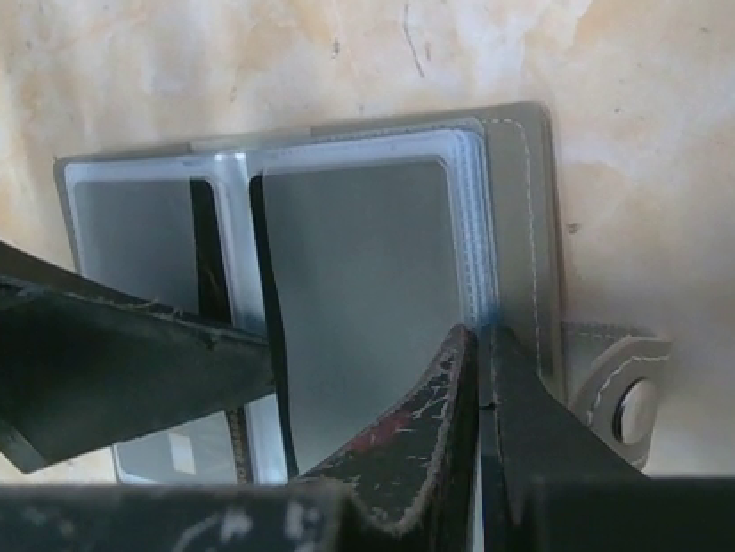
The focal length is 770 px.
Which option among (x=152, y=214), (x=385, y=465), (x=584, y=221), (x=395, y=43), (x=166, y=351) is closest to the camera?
(x=385, y=465)

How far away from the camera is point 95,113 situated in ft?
0.79

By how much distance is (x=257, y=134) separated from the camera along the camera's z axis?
0.636 ft

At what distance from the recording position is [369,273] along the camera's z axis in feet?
0.56

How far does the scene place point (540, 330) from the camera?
14.6cm

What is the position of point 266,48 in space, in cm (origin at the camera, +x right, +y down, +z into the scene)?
(-2.3, -5.4, 18.7)

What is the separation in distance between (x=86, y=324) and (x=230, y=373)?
3.4 cm

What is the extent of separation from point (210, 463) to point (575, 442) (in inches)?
6.02

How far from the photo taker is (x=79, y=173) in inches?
9.52

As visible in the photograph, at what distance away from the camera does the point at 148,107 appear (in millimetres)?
222

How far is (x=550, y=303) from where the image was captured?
0.14 metres

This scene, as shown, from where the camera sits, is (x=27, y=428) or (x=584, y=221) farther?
(x=27, y=428)

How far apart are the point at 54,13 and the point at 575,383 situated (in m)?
0.19

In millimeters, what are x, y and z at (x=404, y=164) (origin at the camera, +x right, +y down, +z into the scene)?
(8, -23, 157)

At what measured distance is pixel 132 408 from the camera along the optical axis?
20.2 centimetres

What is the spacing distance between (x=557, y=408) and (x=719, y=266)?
0.156ft

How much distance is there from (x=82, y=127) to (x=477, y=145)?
5.77 inches

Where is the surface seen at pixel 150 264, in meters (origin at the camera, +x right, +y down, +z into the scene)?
(-0.058, -0.003, 0.223)

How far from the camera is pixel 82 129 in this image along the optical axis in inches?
9.68

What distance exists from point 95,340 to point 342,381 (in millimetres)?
58

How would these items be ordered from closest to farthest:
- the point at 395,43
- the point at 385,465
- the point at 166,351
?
1. the point at 385,465
2. the point at 395,43
3. the point at 166,351

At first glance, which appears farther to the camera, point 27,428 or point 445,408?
point 27,428

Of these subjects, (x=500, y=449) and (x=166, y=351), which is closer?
(x=500, y=449)
